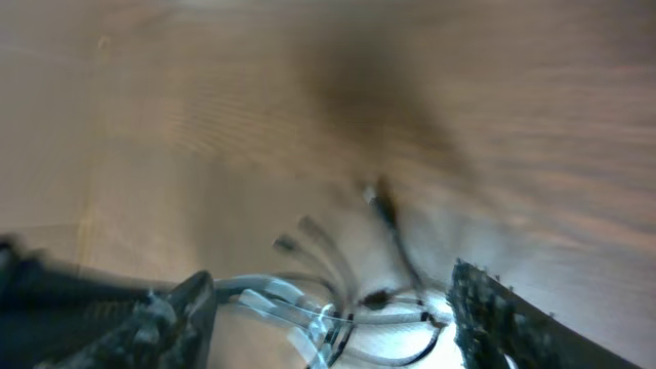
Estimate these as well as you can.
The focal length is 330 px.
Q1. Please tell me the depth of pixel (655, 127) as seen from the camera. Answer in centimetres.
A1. The depth is 21.4 cm.

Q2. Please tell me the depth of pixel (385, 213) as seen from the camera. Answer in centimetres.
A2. The depth is 32.9 cm.

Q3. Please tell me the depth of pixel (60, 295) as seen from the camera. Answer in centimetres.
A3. The depth is 17.2 cm.

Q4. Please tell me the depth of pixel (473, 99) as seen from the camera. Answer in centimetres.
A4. The depth is 28.2 cm.

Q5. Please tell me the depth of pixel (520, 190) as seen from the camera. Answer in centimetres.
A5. The depth is 25.9 cm.

